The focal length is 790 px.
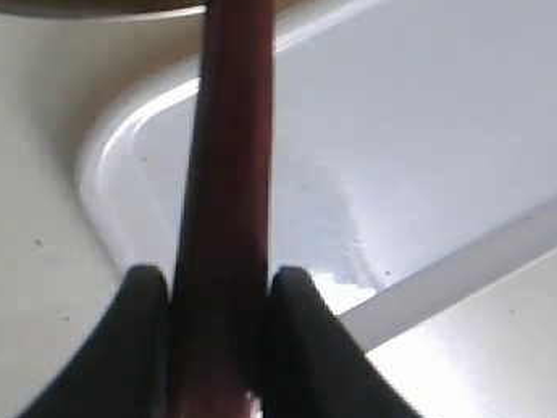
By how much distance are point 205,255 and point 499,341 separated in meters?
0.363

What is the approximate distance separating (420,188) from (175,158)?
0.368 feet

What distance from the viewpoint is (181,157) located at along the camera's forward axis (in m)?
0.236

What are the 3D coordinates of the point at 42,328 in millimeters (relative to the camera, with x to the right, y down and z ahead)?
(-77, 39, 262)

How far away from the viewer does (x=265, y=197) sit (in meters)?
0.112

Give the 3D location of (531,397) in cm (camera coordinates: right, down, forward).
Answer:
(15.6, 11.6, 52.9)

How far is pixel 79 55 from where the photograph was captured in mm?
195

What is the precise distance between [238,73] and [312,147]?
15.6 cm

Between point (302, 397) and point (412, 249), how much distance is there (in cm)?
25.3

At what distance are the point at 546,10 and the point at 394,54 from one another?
6.0cm

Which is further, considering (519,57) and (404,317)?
(404,317)

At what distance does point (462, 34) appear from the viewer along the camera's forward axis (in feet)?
0.848

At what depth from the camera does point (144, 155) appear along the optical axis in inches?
8.97

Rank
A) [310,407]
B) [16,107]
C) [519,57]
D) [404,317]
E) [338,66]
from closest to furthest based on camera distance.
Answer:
[310,407] → [16,107] → [338,66] → [519,57] → [404,317]

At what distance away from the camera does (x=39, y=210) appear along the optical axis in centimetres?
22.5

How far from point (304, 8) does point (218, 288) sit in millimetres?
124

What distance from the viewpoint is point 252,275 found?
11.1 centimetres

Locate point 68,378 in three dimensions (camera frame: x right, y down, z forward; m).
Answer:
(-0.023, 0.018, 0.087)

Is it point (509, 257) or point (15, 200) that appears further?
point (509, 257)

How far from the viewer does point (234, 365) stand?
0.112 m

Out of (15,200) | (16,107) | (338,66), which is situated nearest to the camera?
(16,107)

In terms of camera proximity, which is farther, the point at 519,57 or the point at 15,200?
the point at 519,57

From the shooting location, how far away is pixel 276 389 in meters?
0.103
